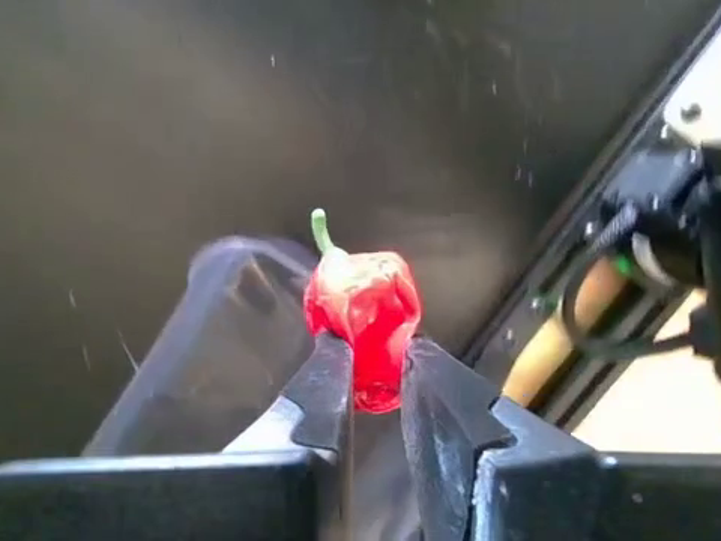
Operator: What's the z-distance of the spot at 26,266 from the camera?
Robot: about 0.269 metres
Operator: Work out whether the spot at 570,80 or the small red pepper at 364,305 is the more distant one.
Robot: the spot at 570,80
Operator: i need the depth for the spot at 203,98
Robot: about 0.247 metres
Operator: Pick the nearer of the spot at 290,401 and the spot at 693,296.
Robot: the spot at 290,401
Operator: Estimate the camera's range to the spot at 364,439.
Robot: about 0.267 metres
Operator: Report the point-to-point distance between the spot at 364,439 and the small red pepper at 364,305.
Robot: about 0.182 metres
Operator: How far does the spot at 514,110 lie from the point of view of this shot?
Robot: about 0.247 metres
